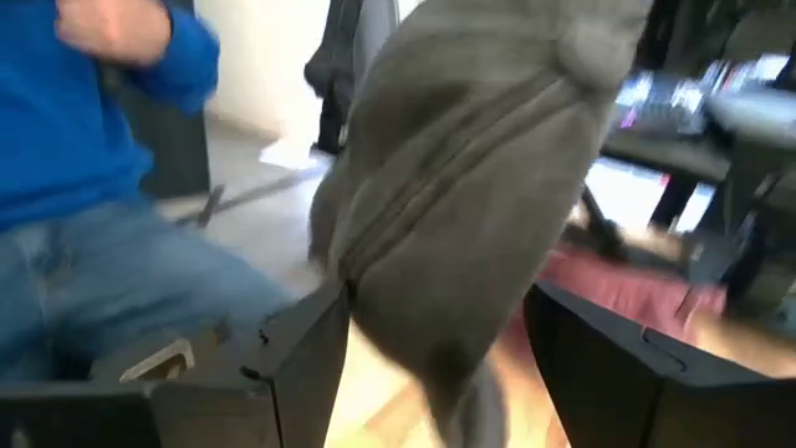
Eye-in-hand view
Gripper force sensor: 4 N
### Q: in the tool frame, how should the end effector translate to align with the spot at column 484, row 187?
right 0.8 cm / up 3.1 cm

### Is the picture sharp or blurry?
It is blurry, with visible softness and motion blur across much of the scene.

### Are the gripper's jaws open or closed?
The jaws are open, with a clear gap between them.

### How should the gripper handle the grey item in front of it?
It looks like soft fabric, so grip a fold of it firmly and move it slowly so it doesn't slip or snag.

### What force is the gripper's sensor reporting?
4 N

